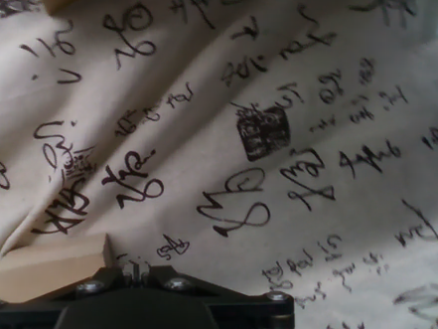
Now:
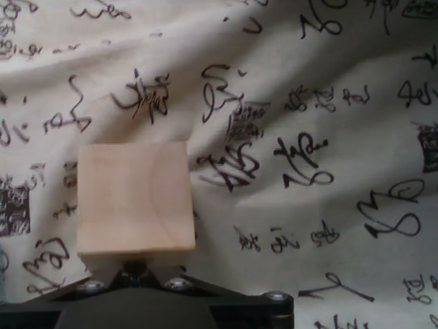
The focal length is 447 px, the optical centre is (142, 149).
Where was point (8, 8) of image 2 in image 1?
out of view
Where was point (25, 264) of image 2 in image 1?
out of view
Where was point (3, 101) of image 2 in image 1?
out of view
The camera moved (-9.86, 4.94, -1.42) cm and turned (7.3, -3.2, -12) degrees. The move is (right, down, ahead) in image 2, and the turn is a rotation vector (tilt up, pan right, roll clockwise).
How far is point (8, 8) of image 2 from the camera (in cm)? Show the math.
Match in image 1: out of view, so can't triangulate
Depth by eye ~ 30.6 cm
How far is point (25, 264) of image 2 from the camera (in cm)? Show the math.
Match in image 1: out of view, so can't triangulate
Depth by eye ~ 28.6 cm
